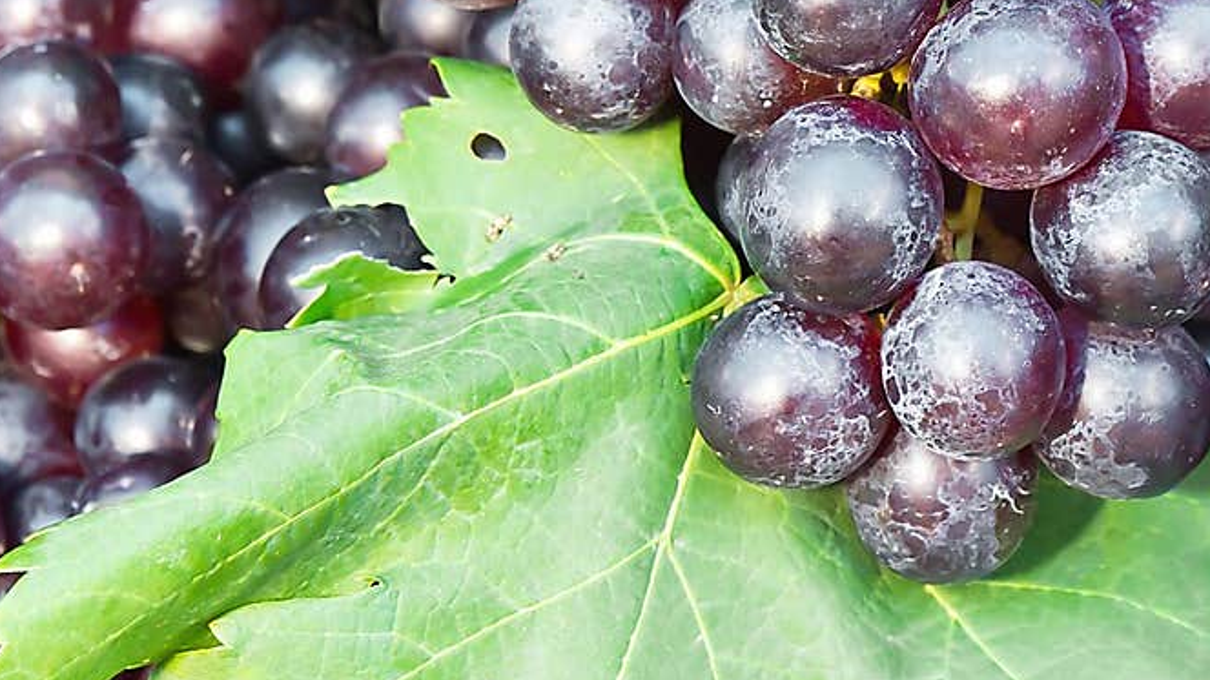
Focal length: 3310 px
Operator: Could you estimate how far the single round grape near (840, 205) is from the camera? Report lengths in m.
Robot: about 0.293 m
Operator: Please report the distance between the lens and the spot at pixel (913, 37). Report lengths in m.
Robot: about 0.299 m
Operator: is the camera less than 0.1 m away from the spot at pixel (128, 365)
(Y/N)
Robot: N
Operator: How far is the spot at pixel (1056, 679) from where the picture was taken? Report lengths in m.
Robot: about 0.307 m
Operator: For the log: distance between the spot at pixel (1056, 679) and the single round grape near (840, 205)? Report lengths in m.
Robot: about 0.052 m
Operator: Let me check the distance from the spot at pixel (913, 37) to the spot at pixel (190, 611). Report lengths in m.
Robot: about 0.083 m
